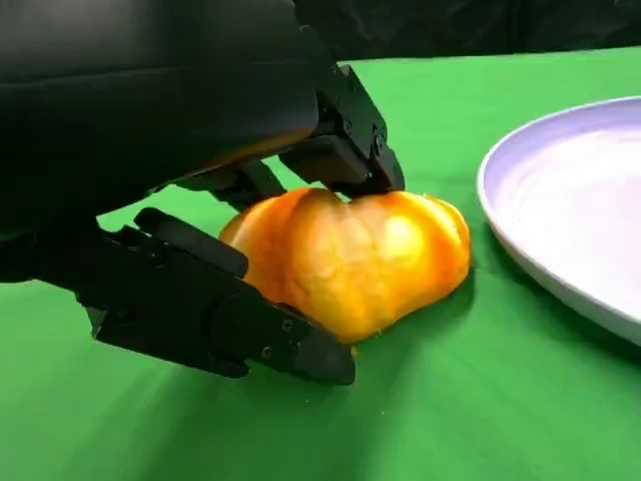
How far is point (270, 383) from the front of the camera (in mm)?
143

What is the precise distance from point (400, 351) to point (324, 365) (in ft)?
0.117

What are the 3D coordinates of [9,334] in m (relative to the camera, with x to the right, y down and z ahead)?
(-0.160, 0.047, 0.197)

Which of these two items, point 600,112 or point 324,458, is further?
point 600,112

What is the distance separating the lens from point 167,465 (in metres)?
0.124

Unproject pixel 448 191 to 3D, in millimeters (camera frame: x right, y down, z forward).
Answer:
(71, -29, 229)

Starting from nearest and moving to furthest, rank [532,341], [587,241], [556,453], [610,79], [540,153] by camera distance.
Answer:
[556,453]
[532,341]
[587,241]
[540,153]
[610,79]

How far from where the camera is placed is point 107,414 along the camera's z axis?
0.145m

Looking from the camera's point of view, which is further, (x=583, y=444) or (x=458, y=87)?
(x=458, y=87)

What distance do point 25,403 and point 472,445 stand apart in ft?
0.555

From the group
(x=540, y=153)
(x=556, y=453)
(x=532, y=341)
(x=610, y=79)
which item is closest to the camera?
(x=556, y=453)

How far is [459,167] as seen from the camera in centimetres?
25.1

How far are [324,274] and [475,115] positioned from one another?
25.2cm

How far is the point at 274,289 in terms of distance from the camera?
0.137 metres

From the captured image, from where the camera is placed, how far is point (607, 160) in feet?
0.700

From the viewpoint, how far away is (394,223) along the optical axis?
0.143 m

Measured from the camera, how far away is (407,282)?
13.8 cm

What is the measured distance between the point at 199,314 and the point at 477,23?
38.44 inches

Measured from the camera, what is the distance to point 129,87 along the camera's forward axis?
0.064 m

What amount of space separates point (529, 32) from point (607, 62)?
0.541m

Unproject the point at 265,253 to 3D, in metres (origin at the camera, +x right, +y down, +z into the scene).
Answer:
(-0.021, 0.004, 0.140)

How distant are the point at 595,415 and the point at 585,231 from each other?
3.55 inches
